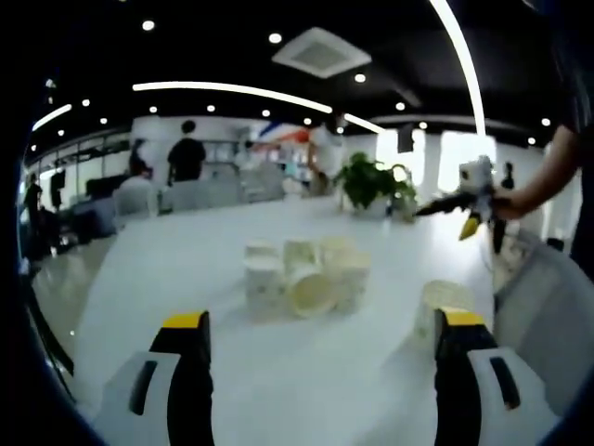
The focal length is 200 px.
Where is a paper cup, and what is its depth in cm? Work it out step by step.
Location: (310, 293)
Opposite edges: (288, 296), (329, 282)
Apparent size = √((329 - 288)² + (296 - 282)²) = 43 px
Physical size ≈ 6.2 cm
Depth = focal length × physical size / apparent size = 200 × 6.2 / 43 = 28.8 cm
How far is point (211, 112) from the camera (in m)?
3.84
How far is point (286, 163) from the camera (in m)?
5.37
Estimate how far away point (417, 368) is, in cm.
17.4
